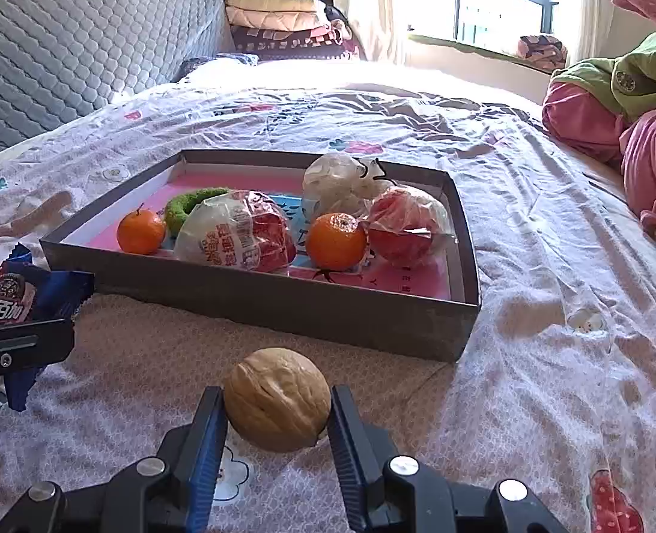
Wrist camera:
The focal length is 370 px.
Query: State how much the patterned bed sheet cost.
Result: I can't tell what the bed sheet cost from a photo.
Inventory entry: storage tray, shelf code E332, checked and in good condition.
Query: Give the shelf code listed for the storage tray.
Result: The shelf code listed for the storage tray is E332.
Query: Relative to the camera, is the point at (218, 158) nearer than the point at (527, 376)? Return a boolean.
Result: false
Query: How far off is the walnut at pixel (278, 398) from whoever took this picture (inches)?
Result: approximately 3.8 in
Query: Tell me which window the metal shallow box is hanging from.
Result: The shallow box isn't hanging from a window; it is resting on the bed.
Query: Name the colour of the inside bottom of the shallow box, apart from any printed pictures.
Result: Pink
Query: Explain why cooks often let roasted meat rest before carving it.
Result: Resting lets the juices settle back through the meat, so less runs out when it is cut.
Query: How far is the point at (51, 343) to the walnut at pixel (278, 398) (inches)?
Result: approximately 3.8 in
